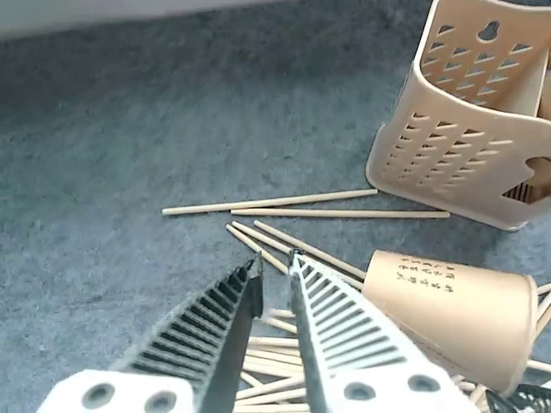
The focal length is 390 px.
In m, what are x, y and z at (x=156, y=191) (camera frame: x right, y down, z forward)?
(-0.112, -0.013, 0.365)

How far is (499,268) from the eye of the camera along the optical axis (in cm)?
32.7

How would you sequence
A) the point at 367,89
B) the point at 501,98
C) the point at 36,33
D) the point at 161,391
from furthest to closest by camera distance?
the point at 36,33 > the point at 367,89 > the point at 501,98 > the point at 161,391

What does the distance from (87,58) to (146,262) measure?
0.238 metres

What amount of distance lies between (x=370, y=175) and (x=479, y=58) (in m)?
0.125

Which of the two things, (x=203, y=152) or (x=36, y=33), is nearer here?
(x=203, y=152)

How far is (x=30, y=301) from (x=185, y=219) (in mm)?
149

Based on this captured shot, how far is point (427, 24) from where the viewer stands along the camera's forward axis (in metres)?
0.213

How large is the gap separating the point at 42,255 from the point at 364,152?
309mm

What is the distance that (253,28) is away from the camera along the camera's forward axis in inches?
16.55

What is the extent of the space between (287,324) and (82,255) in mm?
192

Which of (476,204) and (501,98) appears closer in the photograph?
(501,98)

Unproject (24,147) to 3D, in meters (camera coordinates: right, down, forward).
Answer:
(-0.249, -0.058, 0.387)

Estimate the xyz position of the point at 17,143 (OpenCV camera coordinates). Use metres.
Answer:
(-0.257, -0.062, 0.389)

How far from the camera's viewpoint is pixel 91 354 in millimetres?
322

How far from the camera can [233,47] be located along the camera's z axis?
0.414 m

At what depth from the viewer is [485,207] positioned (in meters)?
0.316

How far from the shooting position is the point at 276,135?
1.241 ft

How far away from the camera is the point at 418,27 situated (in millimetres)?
409

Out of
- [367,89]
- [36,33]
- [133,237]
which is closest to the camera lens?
[133,237]

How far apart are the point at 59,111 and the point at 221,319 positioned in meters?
0.381

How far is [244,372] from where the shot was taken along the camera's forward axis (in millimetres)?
310
